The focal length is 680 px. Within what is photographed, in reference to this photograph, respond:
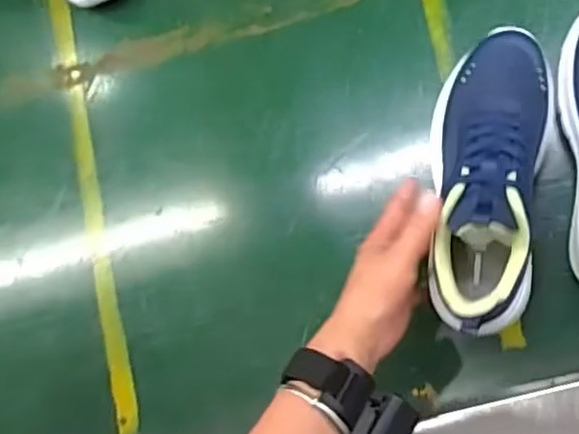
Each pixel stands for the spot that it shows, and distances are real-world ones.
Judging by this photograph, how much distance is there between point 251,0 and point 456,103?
0.240 meters

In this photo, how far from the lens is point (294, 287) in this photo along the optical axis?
62.1cm

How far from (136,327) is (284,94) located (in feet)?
0.815

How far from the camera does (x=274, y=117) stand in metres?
0.631

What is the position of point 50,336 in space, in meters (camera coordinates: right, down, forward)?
(-0.209, 0.111, 0.693)

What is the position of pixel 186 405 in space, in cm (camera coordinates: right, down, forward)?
(-8.5, 17.0, 64.3)

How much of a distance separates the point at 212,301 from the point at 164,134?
158 mm

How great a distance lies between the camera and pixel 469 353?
1.813ft

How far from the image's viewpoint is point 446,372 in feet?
1.825

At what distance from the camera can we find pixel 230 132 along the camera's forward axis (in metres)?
0.645

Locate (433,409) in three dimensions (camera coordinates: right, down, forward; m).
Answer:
(0.122, 0.162, 0.554)

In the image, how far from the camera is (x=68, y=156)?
69.8 cm

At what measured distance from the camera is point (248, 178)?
2.100 feet

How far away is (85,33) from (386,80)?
29.0 centimetres

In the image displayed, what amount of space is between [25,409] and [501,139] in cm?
50.1

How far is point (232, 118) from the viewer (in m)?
0.644

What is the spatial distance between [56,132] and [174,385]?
258 mm

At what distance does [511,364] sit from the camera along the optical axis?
0.540 meters
